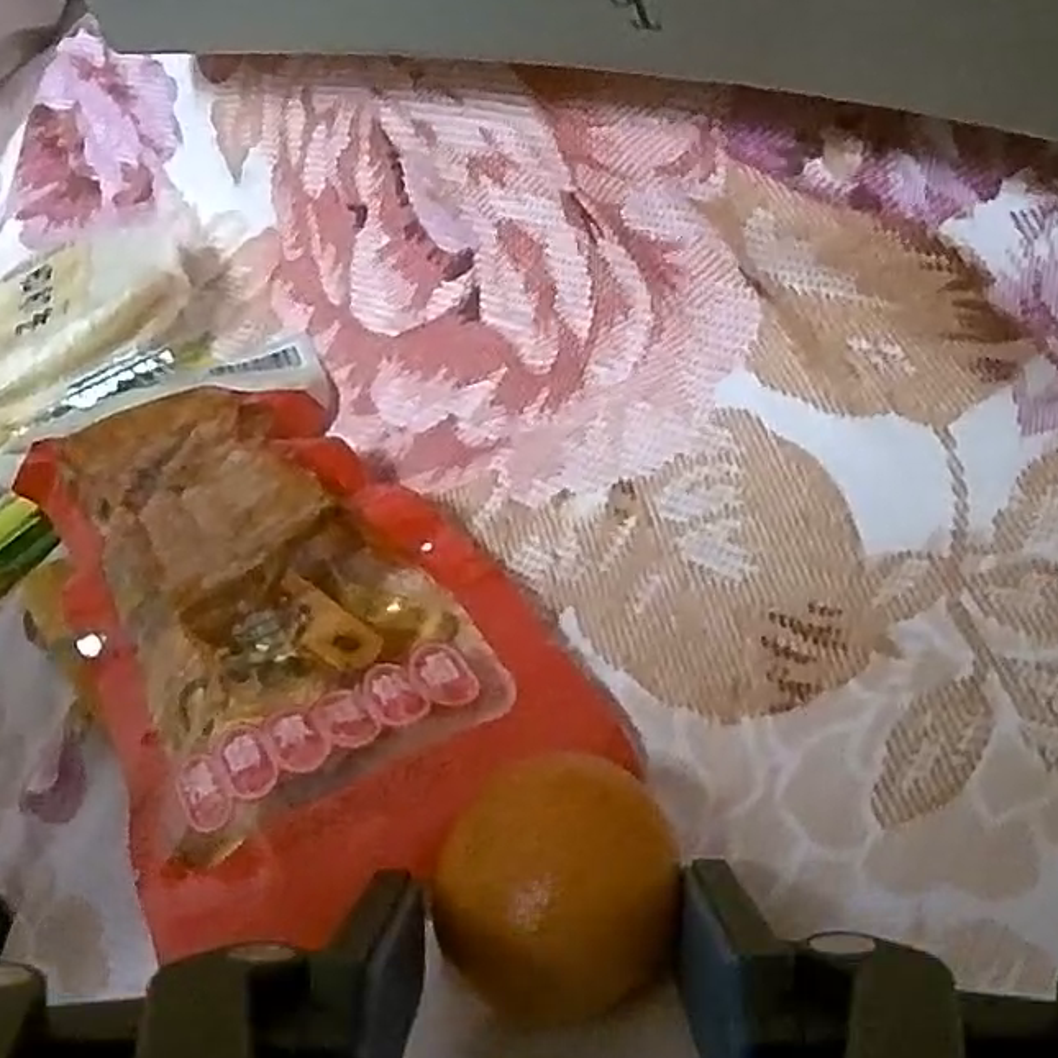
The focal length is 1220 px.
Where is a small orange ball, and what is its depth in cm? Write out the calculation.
Pixel: (553, 893)
Edge pixels: (550, 1024), (559, 754)
Size in pixels = √((559 - 550)² + (1024 - 754)²) = 270 px
Physical size ≈ 3.2 cm
Distance = focal length · physical size / size in pixels = 1220 · 3.2 / 270 = 14.5 cm
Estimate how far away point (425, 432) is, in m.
0.241
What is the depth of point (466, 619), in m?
0.199
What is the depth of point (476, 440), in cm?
23.4
